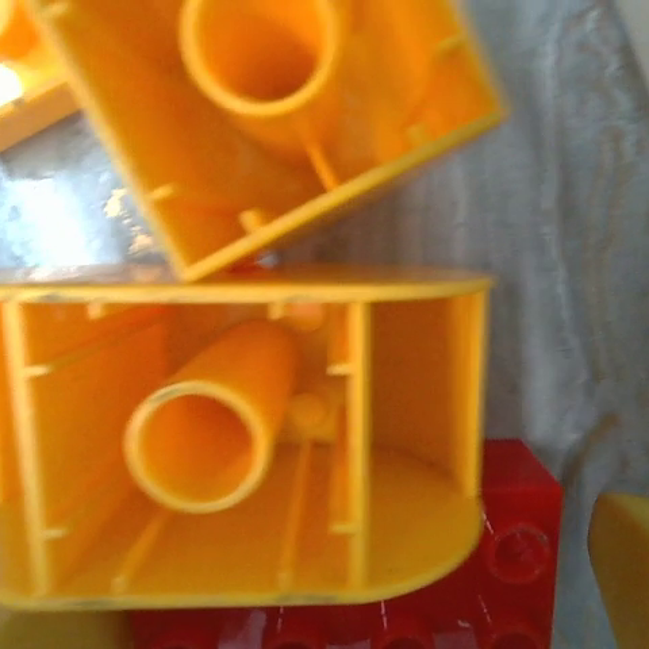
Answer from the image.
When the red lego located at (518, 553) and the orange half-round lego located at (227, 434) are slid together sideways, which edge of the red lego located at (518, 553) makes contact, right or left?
left
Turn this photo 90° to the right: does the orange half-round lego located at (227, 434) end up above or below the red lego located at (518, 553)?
above
